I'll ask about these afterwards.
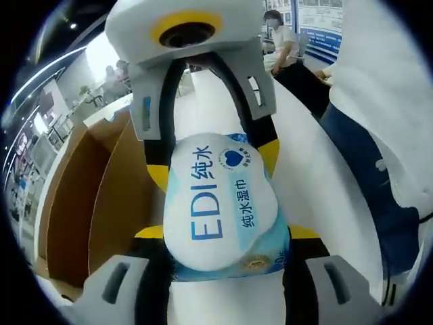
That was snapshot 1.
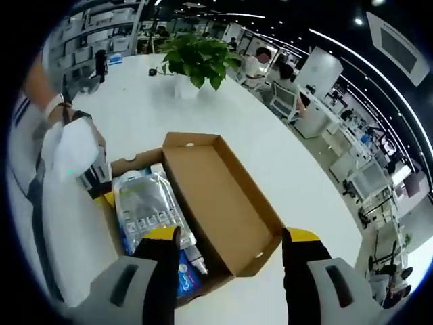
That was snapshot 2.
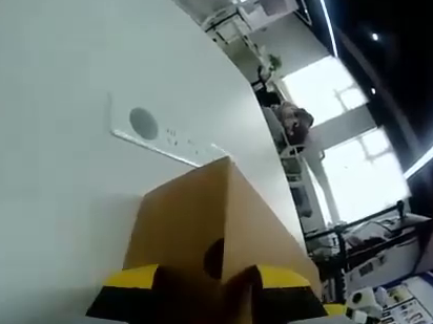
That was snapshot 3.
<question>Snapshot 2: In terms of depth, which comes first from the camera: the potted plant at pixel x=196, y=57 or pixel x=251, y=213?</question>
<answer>pixel x=251, y=213</answer>
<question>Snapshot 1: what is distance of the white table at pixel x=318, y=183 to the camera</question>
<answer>16.6 centimeters</answer>
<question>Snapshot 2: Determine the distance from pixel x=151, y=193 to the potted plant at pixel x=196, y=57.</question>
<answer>55.0 centimeters</answer>
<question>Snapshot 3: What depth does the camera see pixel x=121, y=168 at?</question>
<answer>19.0 centimeters</answer>
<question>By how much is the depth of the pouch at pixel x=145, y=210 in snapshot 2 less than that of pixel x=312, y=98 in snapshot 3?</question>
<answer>494.3 centimeters</answer>
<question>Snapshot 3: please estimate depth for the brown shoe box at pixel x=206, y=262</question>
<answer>10.6 centimeters</answer>
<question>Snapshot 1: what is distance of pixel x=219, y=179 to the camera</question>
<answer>9.3 centimeters</answer>
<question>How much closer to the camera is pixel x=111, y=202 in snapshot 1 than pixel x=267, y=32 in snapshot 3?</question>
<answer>566.0 centimeters</answer>
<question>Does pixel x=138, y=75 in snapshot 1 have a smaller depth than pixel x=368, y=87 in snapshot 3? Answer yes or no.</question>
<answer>yes</answer>
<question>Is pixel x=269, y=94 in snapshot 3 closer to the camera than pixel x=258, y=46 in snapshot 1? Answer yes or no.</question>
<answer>no</answer>
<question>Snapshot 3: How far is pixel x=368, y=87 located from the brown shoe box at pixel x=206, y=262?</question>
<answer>597.4 centimeters</answer>
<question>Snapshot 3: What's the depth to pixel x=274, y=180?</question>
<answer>65.9 centimeters</answer>
